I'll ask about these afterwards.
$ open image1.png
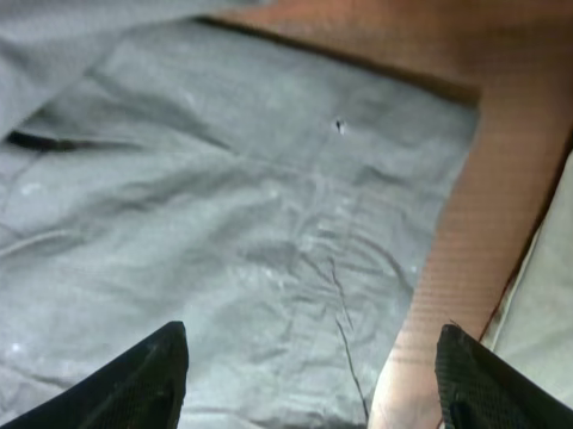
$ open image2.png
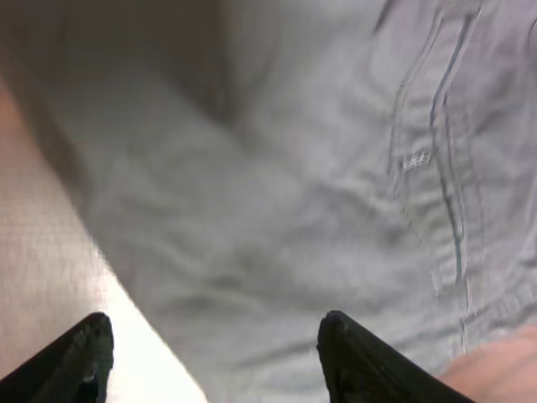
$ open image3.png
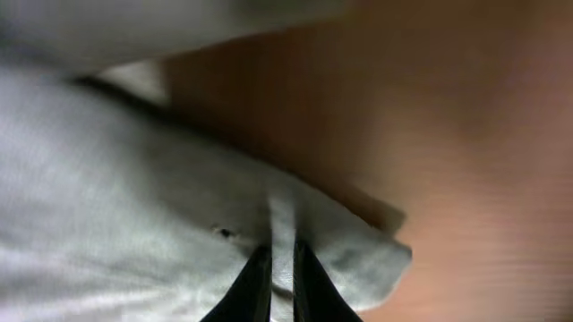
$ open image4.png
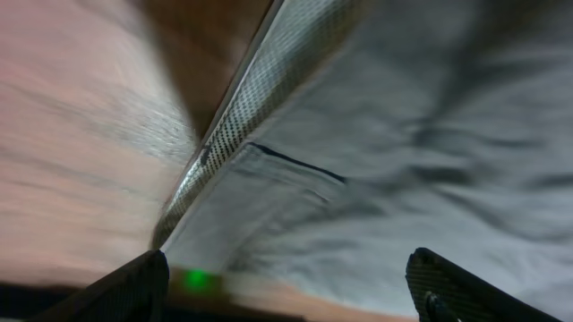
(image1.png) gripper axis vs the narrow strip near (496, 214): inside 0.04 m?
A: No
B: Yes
A
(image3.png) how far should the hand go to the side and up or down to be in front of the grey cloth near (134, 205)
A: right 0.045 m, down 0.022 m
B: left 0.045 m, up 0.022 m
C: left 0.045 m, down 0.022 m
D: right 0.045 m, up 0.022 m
B
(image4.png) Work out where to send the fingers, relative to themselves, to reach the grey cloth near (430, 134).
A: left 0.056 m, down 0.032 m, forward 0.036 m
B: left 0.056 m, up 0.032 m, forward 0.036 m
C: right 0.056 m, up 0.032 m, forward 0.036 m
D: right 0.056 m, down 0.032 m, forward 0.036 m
C
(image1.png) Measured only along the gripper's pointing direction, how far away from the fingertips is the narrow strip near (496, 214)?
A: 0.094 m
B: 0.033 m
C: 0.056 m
A
